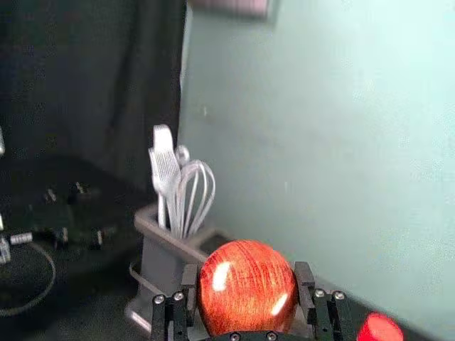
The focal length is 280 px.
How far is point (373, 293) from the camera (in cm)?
80.1
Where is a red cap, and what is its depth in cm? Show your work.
Position in the image: (378, 328)
Edge pixels: (362, 326), (399, 326)
Apparent size = 399 − 362 = 37 px
Physical size ≈ 3.1 cm
Depth = focal length × physical size / apparent size = 280 × 3.1 / 37 = 23.5 cm
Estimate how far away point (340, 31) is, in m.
0.673
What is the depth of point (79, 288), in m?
0.409
